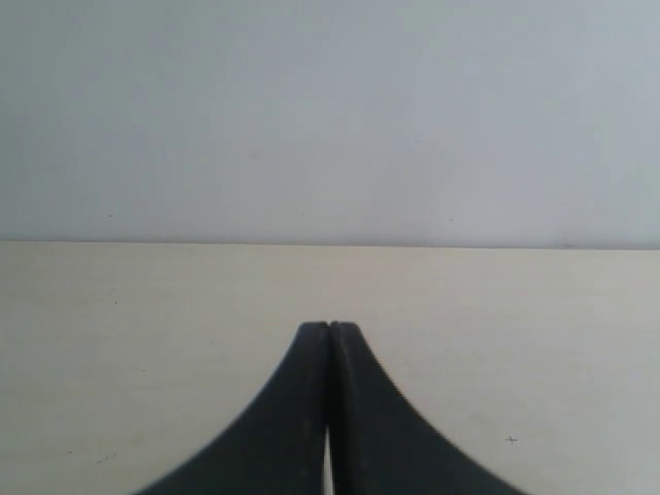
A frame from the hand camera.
<question>Camera-wise, point x=47, y=421 or point x=579, y=436, which is closer?</question>
<answer>point x=47, y=421</answer>
<question>Camera-wise, point x=498, y=102 or point x=150, y=45, which is closer?</question>
<answer>point x=150, y=45</answer>
<question>Camera-wise, point x=507, y=356 or point x=105, y=251, which is closer?</question>
<answer>point x=507, y=356</answer>
<question>What is the depth value of point x=95, y=50? A rough figure will do.</question>
<answer>59 cm</answer>
<question>Between point x=105, y=251 and point x=579, y=436, how far is it? A rough figure will do.</question>
<answer>56 cm</answer>
<question>Estimate the distance that separates point x=507, y=356 and point x=47, y=421. A rough figure will do.</question>
<answer>43 cm</answer>
